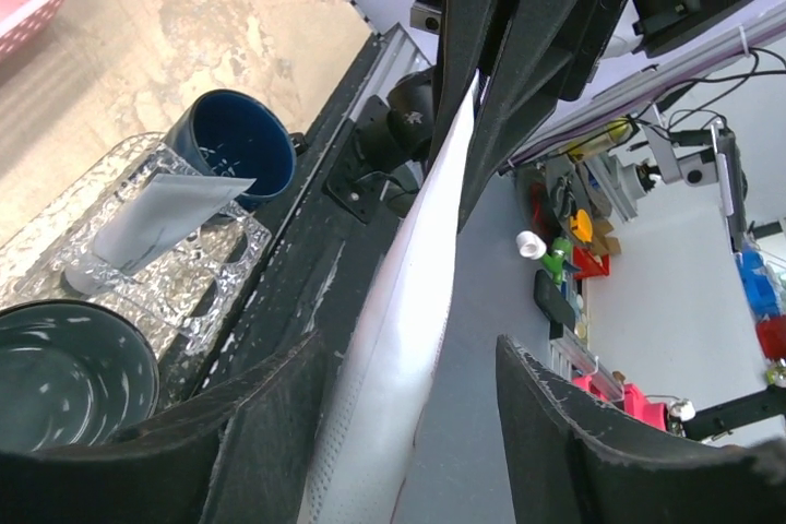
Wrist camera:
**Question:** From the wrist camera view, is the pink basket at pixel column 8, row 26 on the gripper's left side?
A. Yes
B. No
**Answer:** A

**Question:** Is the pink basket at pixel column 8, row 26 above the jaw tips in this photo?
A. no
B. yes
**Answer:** B

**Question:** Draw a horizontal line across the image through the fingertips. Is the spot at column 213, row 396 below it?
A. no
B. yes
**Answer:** B

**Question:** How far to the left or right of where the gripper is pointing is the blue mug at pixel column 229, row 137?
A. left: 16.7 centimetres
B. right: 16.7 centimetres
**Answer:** A

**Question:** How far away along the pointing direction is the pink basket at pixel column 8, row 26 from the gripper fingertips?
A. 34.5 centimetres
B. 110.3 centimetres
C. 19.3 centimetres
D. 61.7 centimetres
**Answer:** C

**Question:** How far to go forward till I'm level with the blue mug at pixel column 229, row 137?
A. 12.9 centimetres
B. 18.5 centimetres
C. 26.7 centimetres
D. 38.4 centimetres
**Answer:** C

